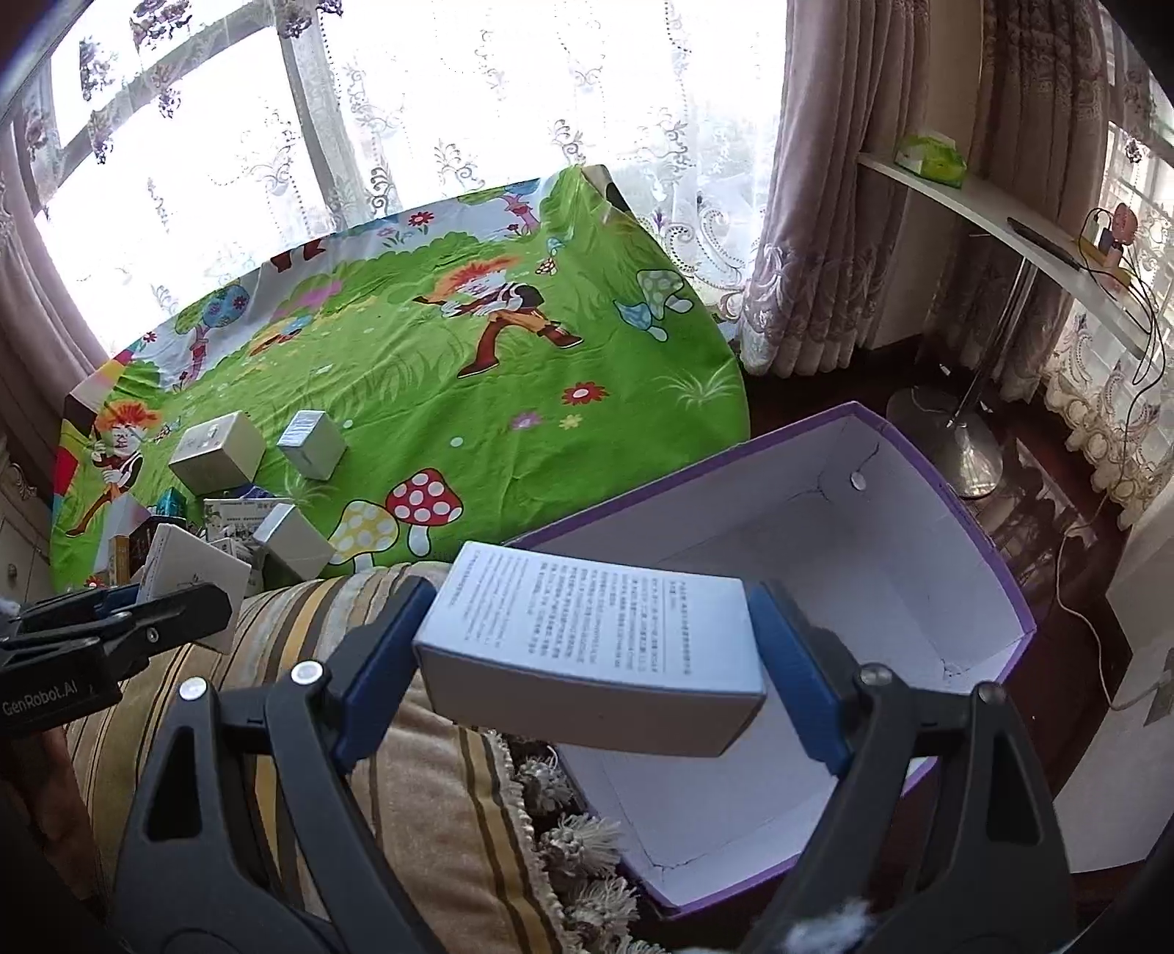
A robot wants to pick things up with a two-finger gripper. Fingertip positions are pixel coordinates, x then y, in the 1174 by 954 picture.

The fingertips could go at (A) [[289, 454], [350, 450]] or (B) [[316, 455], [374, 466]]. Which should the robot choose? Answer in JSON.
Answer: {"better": "A", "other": "finger_hits_object"}

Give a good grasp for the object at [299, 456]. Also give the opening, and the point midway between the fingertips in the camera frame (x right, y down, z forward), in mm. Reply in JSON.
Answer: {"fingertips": [[283, 459], [346, 457]], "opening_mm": 76, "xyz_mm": [-235, 2, 326]}

